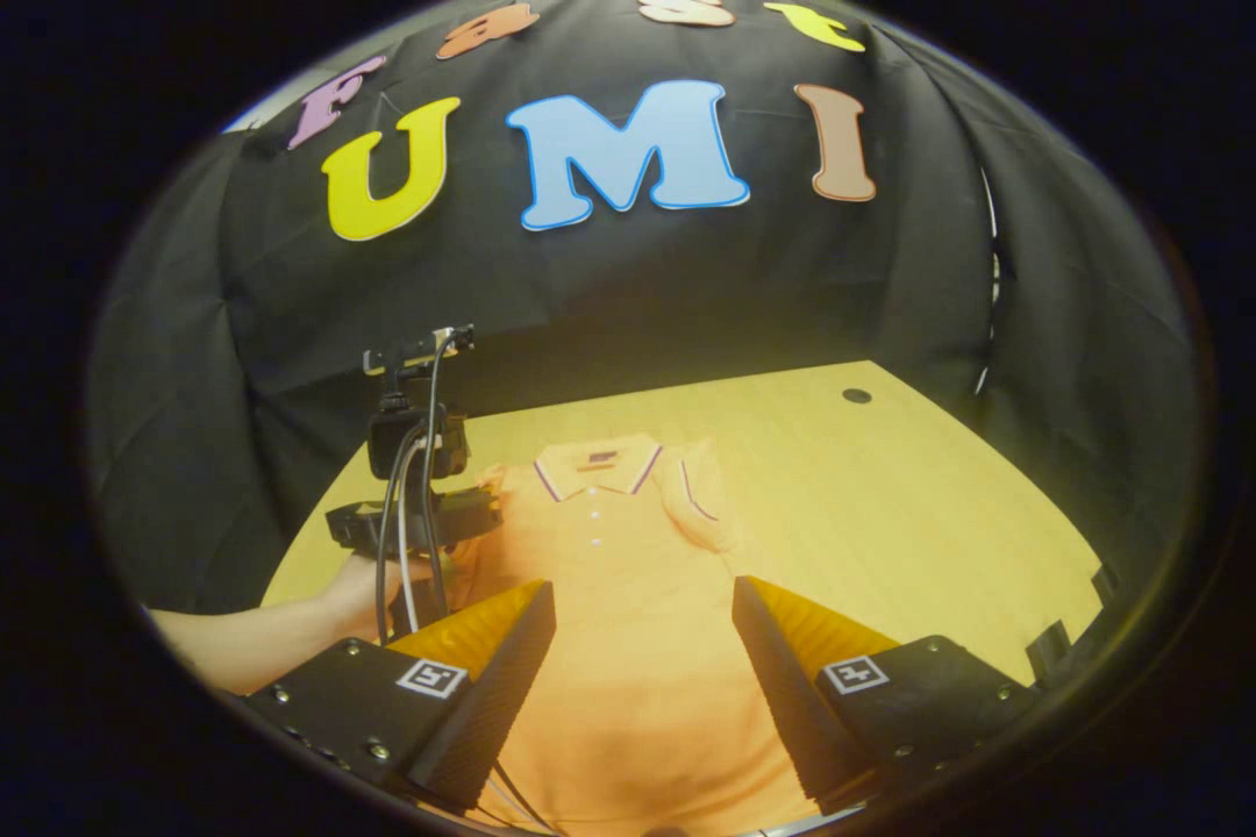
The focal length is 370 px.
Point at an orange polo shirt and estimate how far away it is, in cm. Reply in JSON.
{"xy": [639, 701], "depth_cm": 21.7}
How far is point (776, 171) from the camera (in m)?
0.42
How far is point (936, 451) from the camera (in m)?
0.42
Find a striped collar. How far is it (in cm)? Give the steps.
Pixel: (566, 474)
Edge pixels: (539, 476), (655, 460)
Size in the image = sqrt((655 - 539)^2 + (476 - 460)^2) = 117 px
True size ≈ 15.6 cm
Depth = focal length * true size / size in the image = 370 * 15.6 / 117 = 49.3 cm
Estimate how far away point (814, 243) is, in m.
0.51
